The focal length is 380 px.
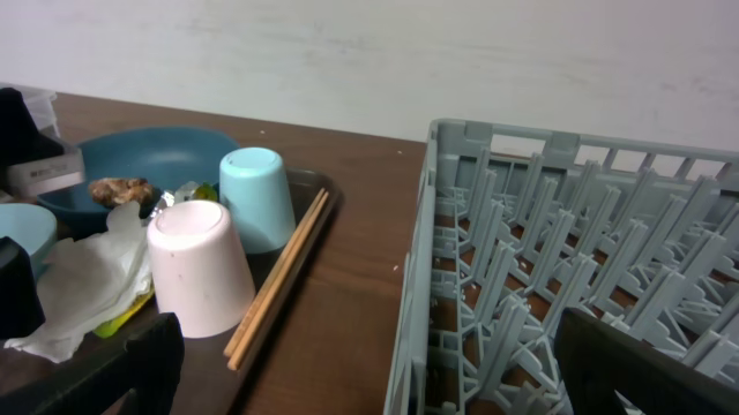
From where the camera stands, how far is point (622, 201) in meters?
0.382

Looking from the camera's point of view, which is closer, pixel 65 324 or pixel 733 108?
pixel 65 324

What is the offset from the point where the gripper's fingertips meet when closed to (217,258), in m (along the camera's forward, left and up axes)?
(0.165, 0.103, -0.002)

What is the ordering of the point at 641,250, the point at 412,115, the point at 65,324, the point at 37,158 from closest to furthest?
1. the point at 37,158
2. the point at 65,324
3. the point at 641,250
4. the point at 412,115

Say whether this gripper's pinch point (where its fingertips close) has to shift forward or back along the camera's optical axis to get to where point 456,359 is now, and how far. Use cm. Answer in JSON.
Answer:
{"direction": "forward", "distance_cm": 18.3}

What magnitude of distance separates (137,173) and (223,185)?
0.199m

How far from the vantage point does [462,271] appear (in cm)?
36.8

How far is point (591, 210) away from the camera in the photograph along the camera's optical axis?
390 mm

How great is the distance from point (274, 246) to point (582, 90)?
18.42 inches

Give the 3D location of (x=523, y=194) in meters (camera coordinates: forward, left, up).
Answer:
(0.411, -0.173, 0.013)

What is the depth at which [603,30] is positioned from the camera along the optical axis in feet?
1.574

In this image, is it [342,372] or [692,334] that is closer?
[342,372]

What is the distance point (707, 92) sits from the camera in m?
0.489

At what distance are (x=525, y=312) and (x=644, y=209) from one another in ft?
0.816

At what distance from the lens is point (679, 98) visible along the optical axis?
49.8 cm

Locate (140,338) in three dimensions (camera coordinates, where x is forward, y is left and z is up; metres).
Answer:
(0.083, 0.050, -0.030)

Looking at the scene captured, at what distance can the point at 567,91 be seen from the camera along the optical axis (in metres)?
0.525

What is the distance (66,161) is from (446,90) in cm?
47.1

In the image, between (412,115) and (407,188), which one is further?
(412,115)

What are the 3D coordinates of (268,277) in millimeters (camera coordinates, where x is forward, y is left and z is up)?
(322, 84, -61)

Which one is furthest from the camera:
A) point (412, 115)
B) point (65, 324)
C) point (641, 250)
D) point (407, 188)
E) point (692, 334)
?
point (412, 115)

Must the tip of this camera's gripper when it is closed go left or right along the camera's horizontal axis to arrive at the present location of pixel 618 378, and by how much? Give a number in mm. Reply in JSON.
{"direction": "right", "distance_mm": 48}

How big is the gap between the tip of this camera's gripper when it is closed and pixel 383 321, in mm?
222

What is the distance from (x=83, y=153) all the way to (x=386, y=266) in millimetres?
367

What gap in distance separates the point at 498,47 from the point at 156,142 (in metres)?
0.473

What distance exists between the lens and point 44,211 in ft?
1.047

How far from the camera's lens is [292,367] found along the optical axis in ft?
0.885
